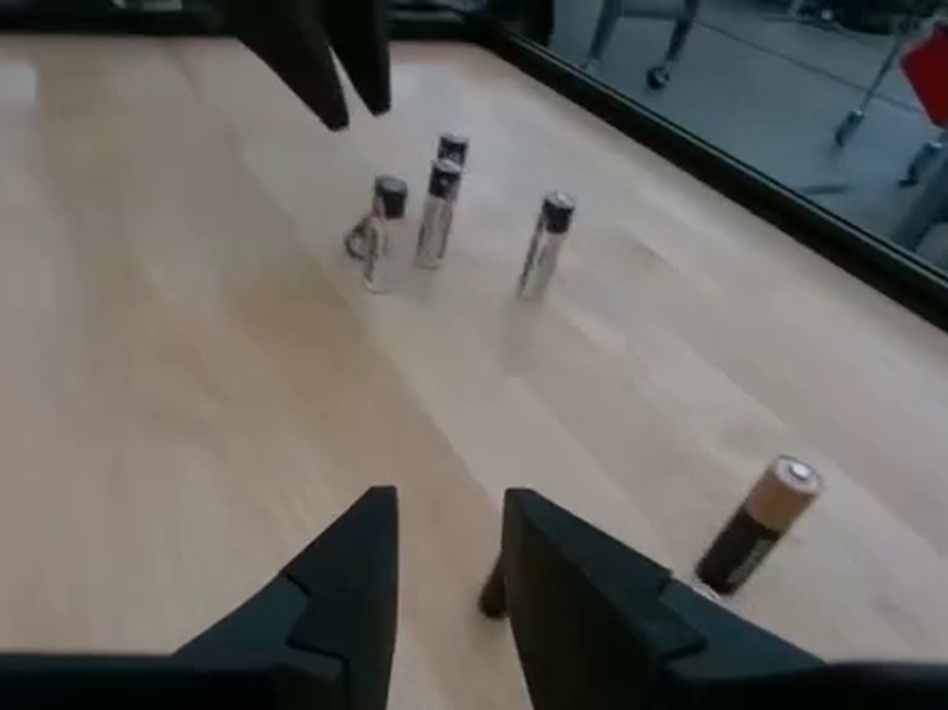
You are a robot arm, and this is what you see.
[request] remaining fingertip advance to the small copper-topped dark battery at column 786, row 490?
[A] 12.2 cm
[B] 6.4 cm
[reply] B
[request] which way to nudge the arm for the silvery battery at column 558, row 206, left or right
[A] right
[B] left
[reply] A
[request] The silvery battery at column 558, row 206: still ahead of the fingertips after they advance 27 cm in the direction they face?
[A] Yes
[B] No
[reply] B
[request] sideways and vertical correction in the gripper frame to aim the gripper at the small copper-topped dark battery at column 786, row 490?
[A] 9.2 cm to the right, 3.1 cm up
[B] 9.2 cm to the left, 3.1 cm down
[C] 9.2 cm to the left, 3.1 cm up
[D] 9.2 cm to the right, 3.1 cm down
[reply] D
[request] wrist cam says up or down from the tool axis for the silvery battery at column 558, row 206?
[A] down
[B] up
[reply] B
